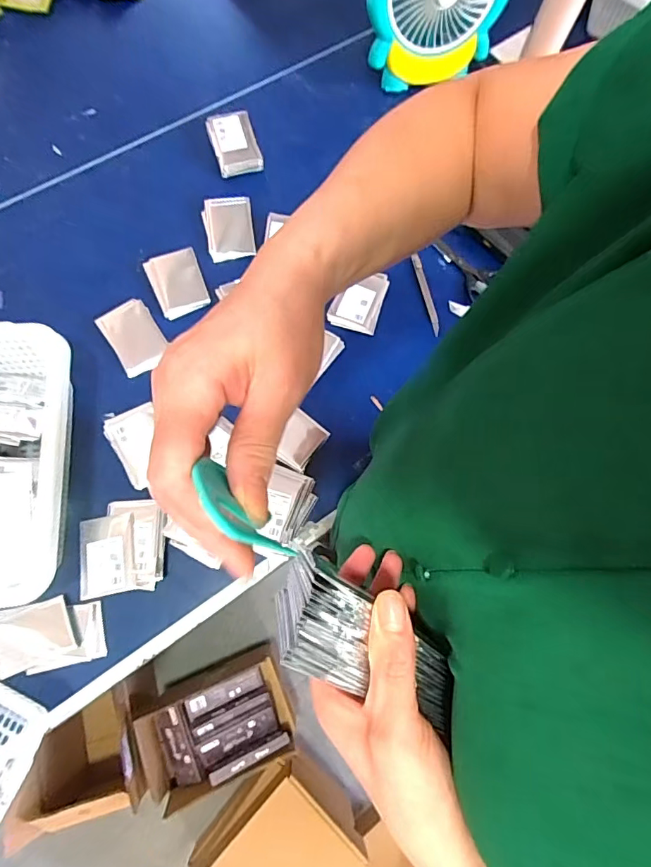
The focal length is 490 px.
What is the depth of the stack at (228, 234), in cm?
81.3
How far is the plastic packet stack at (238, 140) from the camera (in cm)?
85.5
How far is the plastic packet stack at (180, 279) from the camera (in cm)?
77.6
